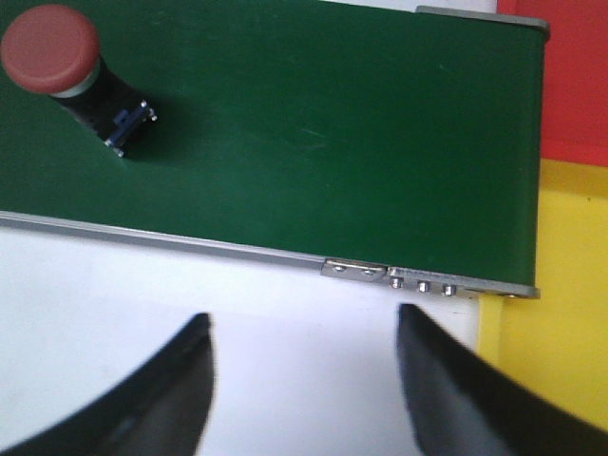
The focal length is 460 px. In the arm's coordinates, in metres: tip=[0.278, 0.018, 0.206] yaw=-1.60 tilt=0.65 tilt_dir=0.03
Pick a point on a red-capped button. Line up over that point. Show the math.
Red-capped button: at (49, 47)
Where the gripper would land: (322, 350)
Gap right in the picture ≈ -0.095 m
Gap up in the picture ≈ 0.112 m
Picture right, in the arm's axes = (cos(yaw), sin(yaw)) = (cos(-1.60), sin(-1.60)) = (-0.029, -1.000)
Picture up, in the arm's axes = (-sin(yaw), cos(yaw)) = (1.000, -0.029)
Move = gap right × picture right + gap up × picture up = -0.095 × (-0.029, -1.000) + 0.112 × (1.000, -0.029) = (0.115, 0.092) m
Goal = tip + move = (0.278, 0.018) + (0.115, 0.092) = (0.393, 0.110) m
Length of the move = √(0.115² + 0.092²) = 0.147 m
Already lined up (within 0.02 m)? 0.147 ≥ 0.02, so no
